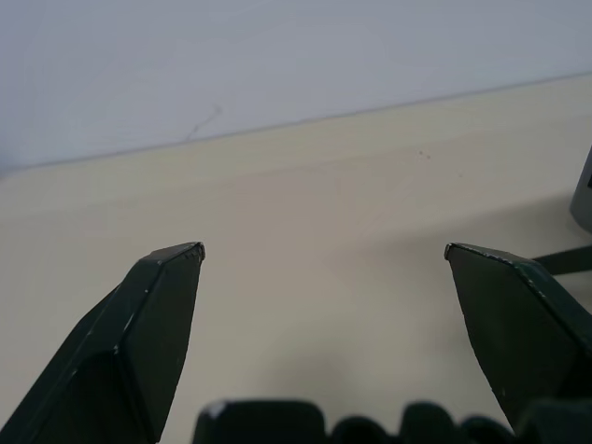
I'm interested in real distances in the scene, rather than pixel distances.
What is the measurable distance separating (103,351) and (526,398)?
76 mm

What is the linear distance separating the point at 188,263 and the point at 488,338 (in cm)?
7.1

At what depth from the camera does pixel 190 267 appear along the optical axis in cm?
9.1

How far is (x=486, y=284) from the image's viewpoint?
0.083 m

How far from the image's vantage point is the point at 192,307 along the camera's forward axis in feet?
0.297

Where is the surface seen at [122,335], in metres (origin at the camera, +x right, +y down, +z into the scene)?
(-0.028, 0.019, 0.059)

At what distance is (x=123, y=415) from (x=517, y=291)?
77mm

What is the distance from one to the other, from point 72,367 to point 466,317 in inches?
3.35

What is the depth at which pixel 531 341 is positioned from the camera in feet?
0.224

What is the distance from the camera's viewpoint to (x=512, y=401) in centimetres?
7.3

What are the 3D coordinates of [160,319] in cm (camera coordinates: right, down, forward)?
(-2.6, 1.9, 7.0)

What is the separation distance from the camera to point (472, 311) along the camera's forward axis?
8.8 centimetres

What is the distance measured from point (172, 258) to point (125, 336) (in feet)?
0.074

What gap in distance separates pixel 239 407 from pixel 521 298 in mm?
56

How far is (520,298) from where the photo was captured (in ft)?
0.233

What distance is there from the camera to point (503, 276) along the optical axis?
0.250 ft

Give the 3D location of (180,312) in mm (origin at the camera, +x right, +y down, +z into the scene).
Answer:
(-25, 20, 81)

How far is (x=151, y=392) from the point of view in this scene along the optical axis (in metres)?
0.066
